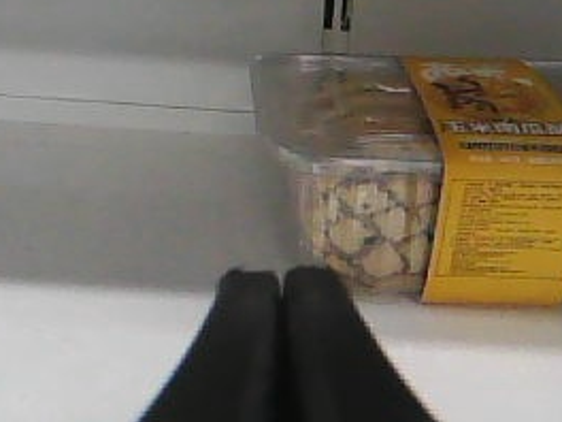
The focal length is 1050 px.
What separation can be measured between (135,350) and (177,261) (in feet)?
0.27

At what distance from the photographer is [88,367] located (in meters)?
0.49

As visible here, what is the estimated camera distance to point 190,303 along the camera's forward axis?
537 mm

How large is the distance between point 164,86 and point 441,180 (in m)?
0.28

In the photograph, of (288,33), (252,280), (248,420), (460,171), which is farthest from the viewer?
(288,33)

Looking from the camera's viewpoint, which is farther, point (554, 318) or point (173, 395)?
point (554, 318)

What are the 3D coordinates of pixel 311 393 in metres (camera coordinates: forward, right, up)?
(0.092, 0.003, -0.015)

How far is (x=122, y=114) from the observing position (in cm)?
72.2

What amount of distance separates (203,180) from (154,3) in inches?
4.93

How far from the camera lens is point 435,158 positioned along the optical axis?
49.1 cm

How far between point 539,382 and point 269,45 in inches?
11.94

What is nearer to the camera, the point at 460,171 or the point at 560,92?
the point at 460,171

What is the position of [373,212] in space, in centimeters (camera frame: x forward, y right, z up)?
(51.3, 4.5, 0.0)

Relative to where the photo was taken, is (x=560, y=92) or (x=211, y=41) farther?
(x=211, y=41)

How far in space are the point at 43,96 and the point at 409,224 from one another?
31.7 cm

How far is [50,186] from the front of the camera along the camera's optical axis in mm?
647

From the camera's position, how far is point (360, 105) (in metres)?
0.55

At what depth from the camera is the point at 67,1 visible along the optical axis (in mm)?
688

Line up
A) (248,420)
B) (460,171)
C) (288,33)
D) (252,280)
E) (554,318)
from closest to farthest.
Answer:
(248,420) < (252,280) < (460,171) < (554,318) < (288,33)

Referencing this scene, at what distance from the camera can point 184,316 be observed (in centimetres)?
52.8

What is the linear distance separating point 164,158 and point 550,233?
274 mm

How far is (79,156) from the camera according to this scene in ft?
2.25

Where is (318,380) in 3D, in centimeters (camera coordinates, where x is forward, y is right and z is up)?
(9.4, 0.3, -1.4)
